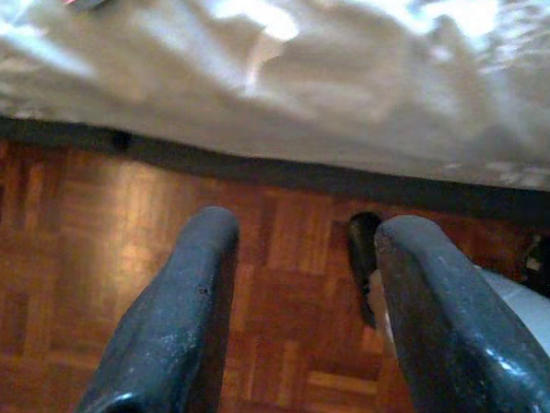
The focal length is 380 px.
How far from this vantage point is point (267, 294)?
2.266 feet

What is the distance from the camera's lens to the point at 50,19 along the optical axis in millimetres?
248

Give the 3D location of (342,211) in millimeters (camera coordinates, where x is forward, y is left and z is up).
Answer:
(667, -120, -10)

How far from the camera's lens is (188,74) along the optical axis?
250 millimetres

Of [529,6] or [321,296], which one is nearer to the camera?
[529,6]

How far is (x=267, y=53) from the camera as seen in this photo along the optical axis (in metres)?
0.24

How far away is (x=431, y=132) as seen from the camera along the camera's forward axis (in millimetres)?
250

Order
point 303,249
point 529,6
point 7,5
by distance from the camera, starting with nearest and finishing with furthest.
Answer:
1. point 529,6
2. point 7,5
3. point 303,249

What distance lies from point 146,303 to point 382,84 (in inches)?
8.50

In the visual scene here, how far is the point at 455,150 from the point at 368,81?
3.25 inches

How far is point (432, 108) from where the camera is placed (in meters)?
0.24

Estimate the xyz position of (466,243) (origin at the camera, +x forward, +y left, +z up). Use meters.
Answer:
(0.646, -0.337, -0.066)

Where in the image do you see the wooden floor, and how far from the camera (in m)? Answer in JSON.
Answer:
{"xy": [96, 229], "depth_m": 0.715}

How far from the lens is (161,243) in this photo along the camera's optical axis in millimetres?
704

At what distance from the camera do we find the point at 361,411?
0.69 meters

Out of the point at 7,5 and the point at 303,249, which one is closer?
the point at 7,5

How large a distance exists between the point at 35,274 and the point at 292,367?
1.766 ft

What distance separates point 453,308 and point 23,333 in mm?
904
